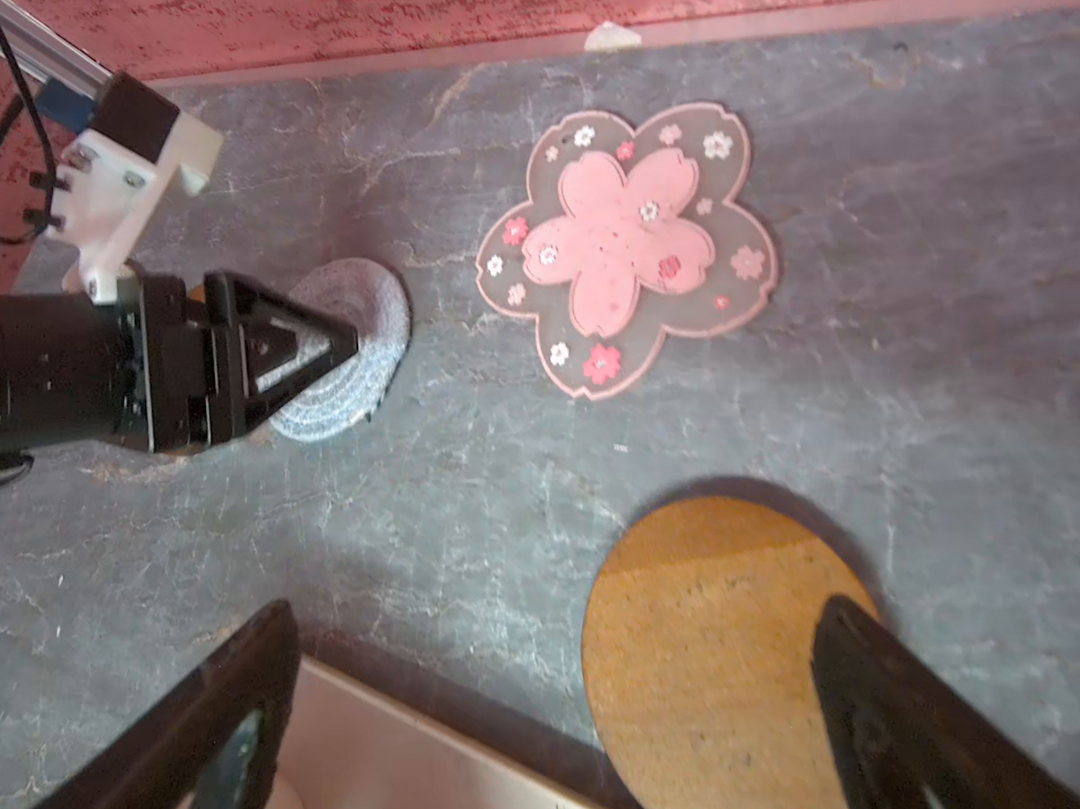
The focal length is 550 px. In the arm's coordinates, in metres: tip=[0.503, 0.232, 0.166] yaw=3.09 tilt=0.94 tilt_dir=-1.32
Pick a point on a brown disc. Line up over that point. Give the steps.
Brown disc: at (718, 582)
Where the gripper would land: (685, 612)
Error right in the picture ~ 0.014 m
Error up in the picture ~ 0.010 m
Picture right, in the arm's axes = (cos(yaw), sin(yaw)) = (cos(3.09), sin(3.09)) = (-0.999, 0.052)
Picture up, in the arm's axes = (-sin(yaw), cos(yaw)) = (-0.052, -0.999)
Move = error right * picture right + error up * picture up = 0.014 * (-0.999, 0.052) + 0.010 * (-0.052, -0.999) = (-0.015, -0.009) m
Goal = tip + move = (0.503, 0.232) + (-0.015, -0.009) = (0.488, 0.223) m
Length of the move = sqrt((-0.015)**2 + (-0.009)**2) = 0.017 m
Lined up before the move (within 0.02 m)? 0.017 < 0.02, so yes
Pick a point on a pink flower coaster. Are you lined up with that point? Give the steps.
Pink flower coaster: at (631, 255)
Where the gripper would land: (685, 612)
Error right in the picture ~ -0.013 m
Error up in the picture ~ 0.152 m
Picture right, in the arm's axes = (cos(yaw), sin(yaw)) = (cos(3.09), sin(3.09)) = (-0.999, 0.052)
Picture up, in the arm's axes = (-sin(yaw), cos(yaw)) = (-0.052, -0.999)
Move = error right * picture right + error up * picture up = -0.013 * (-0.999, 0.052) + 0.152 * (-0.052, -0.999) = (0.005, -0.153) m
Goal = tip + move = (0.503, 0.232) + (0.005, -0.153) = (0.508, 0.079) m
Length of the move = sqrt(0.005**2 + (-0.153)**2) = 0.153 m
Lined up (within 0.02 m)? 0.153 >= 0.02, so no
